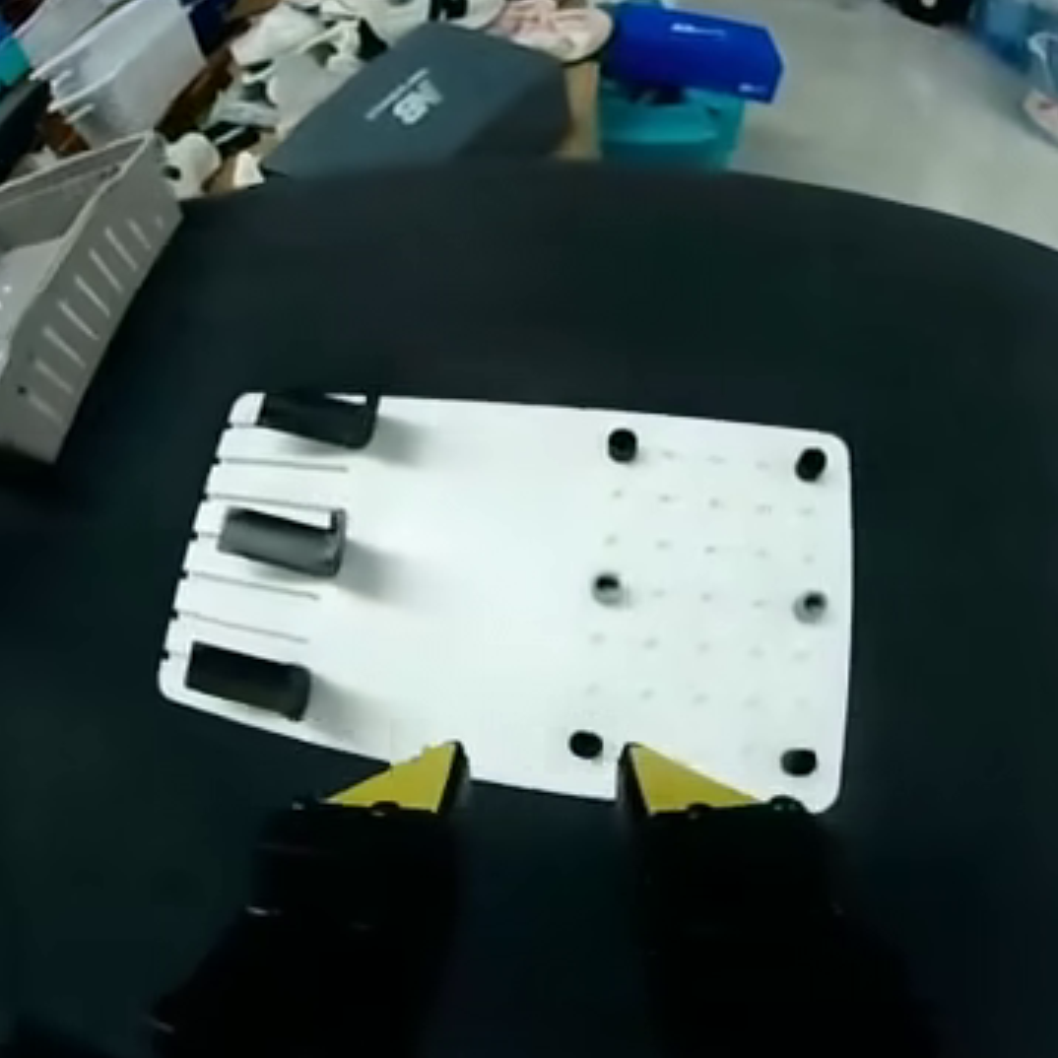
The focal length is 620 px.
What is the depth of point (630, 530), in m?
0.25
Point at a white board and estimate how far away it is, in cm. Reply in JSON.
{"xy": [462, 628], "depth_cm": 24.3}
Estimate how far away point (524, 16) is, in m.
0.72
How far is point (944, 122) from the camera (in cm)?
140.7
